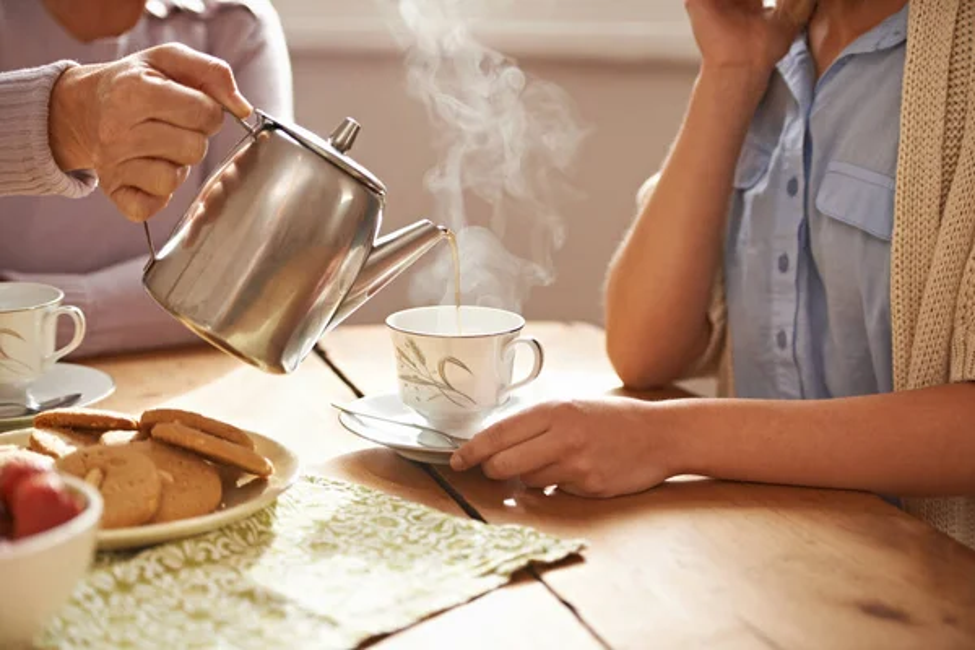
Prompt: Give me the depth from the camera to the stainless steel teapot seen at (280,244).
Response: ~97.6 cm

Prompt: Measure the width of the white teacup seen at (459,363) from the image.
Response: ~9.3 cm

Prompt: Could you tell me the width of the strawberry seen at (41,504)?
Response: ~2.9 cm

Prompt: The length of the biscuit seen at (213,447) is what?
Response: ~7.1 cm

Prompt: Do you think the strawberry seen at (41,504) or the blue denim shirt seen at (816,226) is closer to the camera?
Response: the strawberry

